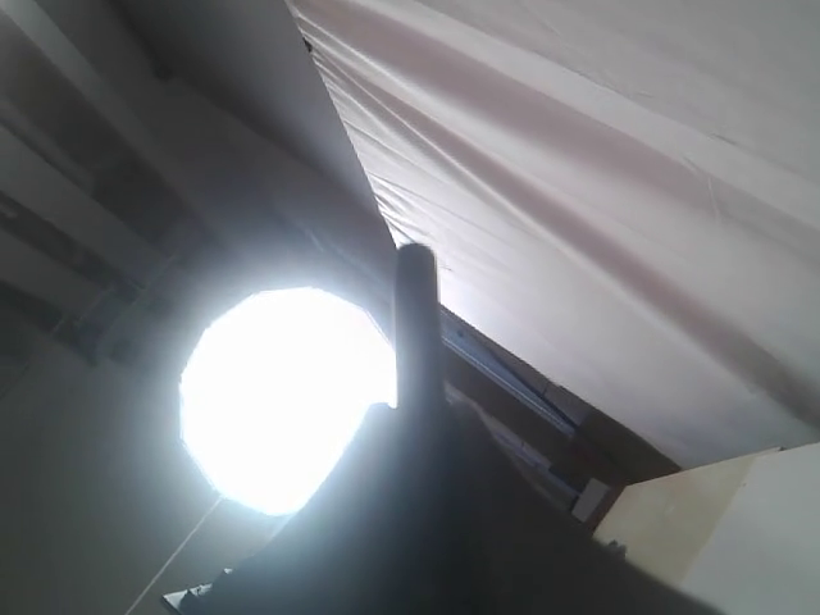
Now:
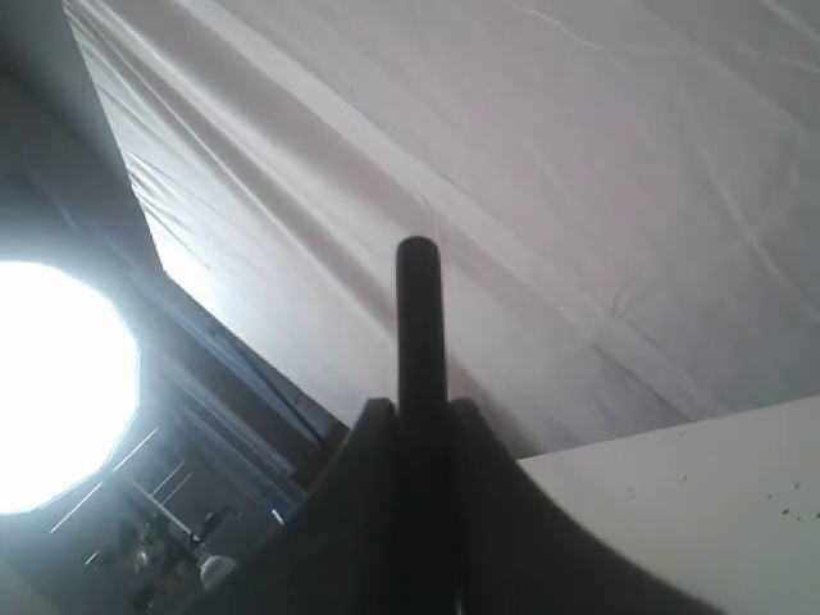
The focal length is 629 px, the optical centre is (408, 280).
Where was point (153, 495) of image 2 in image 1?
hidden
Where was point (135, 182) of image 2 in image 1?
[380, 202]
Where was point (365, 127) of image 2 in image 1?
[621, 101]
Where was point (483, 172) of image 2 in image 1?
[773, 119]
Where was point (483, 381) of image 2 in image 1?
[781, 353]
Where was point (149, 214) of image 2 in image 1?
[394, 229]
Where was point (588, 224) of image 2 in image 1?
out of view
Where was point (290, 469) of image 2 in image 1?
[544, 462]
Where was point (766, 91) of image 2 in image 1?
out of view
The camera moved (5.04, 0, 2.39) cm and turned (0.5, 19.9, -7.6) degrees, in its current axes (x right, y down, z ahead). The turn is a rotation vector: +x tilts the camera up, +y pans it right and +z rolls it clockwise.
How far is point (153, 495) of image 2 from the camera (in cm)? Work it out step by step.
In image 1: hidden, so can't triangulate
Depth by eye ~ 412.9 cm
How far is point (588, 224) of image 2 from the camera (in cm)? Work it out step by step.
In image 1: out of view, so can't triangulate
Depth by eye ~ 52.7 cm
